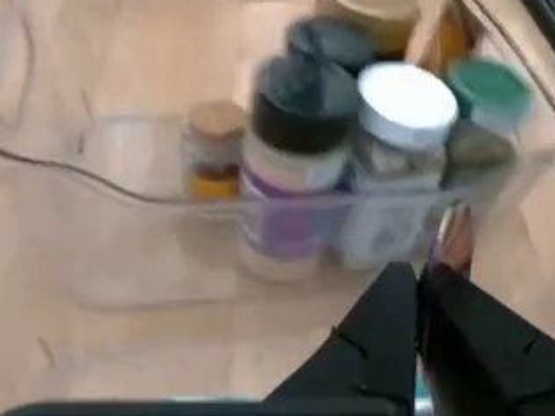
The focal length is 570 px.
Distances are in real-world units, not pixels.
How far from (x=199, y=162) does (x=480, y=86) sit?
15.0 cm

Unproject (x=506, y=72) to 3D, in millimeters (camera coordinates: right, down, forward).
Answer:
(114, -67, 267)

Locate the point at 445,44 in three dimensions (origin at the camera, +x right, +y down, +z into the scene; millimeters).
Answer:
(91, -89, 297)

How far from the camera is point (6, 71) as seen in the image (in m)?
0.407

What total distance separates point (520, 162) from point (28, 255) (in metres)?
0.255

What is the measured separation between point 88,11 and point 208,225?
241mm

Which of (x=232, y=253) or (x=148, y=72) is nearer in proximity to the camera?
(x=232, y=253)

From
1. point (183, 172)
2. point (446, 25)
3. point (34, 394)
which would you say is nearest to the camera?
point (34, 394)

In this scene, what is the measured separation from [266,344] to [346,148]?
0.106 m

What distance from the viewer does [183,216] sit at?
0.334m

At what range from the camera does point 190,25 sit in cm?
47.2

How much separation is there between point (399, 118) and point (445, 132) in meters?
0.024

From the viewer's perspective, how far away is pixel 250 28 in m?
0.479

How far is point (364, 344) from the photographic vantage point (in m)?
0.071

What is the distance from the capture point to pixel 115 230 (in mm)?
324

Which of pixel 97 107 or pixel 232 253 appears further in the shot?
pixel 97 107

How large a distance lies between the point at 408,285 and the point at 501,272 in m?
0.261

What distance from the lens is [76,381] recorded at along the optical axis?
0.874ft

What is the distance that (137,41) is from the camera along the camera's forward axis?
448 millimetres

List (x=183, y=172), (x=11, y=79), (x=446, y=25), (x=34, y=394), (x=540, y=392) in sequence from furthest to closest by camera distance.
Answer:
(x=11, y=79) → (x=183, y=172) → (x=446, y=25) → (x=34, y=394) → (x=540, y=392)

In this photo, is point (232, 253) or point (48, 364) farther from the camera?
point (232, 253)

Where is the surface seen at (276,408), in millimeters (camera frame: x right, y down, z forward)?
(0, 12, 36)

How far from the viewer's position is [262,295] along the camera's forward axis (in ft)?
0.989
